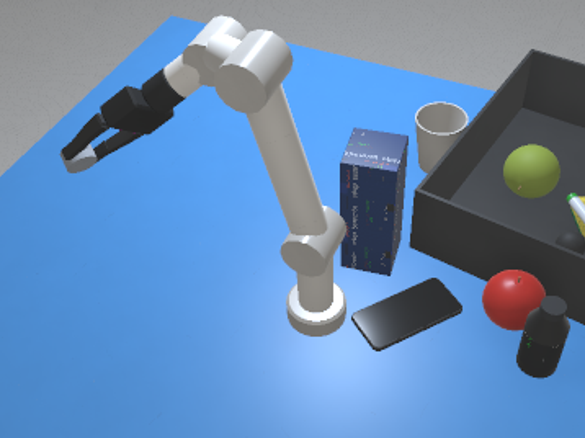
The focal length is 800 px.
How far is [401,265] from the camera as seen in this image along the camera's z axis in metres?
1.197

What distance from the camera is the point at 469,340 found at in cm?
109.8

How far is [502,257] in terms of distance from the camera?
1.118 metres

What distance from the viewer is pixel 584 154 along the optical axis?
1344 mm

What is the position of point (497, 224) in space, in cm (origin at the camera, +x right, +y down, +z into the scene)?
(27.3, 0.8, 108.5)

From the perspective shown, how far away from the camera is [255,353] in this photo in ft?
3.598

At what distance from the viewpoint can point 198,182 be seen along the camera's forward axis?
1345 millimetres

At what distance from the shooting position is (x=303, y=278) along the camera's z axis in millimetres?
1054

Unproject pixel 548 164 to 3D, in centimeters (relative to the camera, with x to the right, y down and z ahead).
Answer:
(38.2, -8.2, 122.3)

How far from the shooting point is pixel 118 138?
1132 mm

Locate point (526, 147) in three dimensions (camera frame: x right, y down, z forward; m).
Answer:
(0.356, -0.108, 1.242)

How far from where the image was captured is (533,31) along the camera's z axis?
2.677 meters
